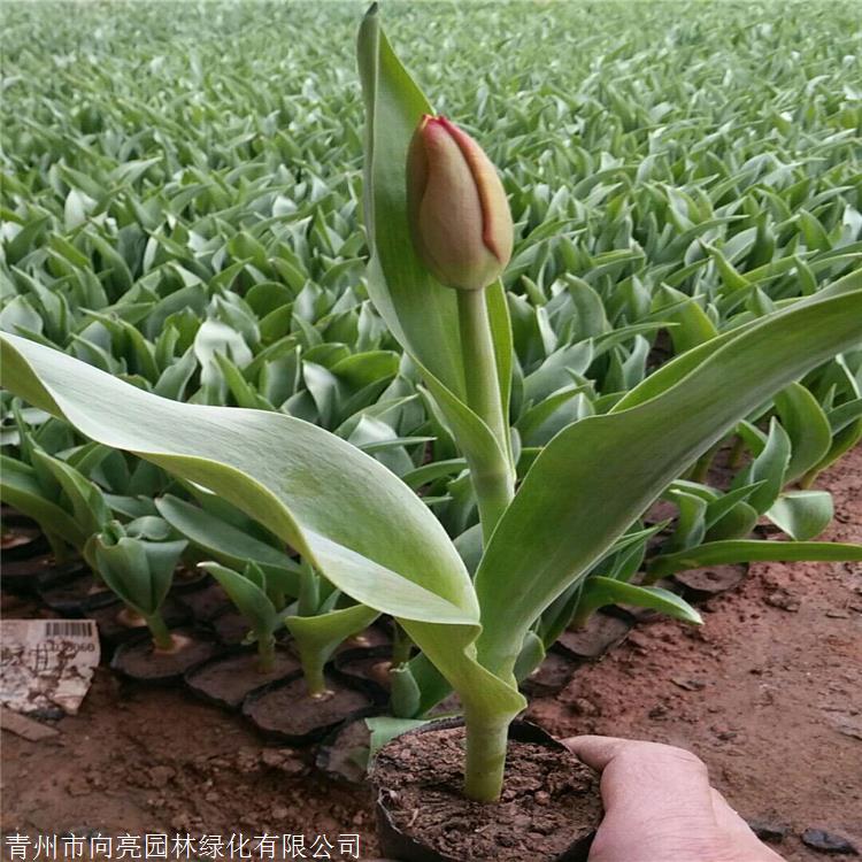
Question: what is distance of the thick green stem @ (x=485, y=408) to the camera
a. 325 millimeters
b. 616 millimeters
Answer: b. 616 millimeters

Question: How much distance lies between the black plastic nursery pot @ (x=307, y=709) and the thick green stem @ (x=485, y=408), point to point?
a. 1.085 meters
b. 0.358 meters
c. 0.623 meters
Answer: b. 0.358 meters

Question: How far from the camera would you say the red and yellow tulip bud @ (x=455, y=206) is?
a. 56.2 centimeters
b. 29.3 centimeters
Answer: a. 56.2 centimeters

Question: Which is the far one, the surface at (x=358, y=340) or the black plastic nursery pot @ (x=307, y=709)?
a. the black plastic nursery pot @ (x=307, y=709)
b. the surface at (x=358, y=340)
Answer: b. the surface at (x=358, y=340)

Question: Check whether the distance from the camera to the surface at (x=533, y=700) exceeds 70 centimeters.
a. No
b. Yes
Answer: b. Yes

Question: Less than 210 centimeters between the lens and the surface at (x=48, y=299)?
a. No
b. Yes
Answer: b. Yes

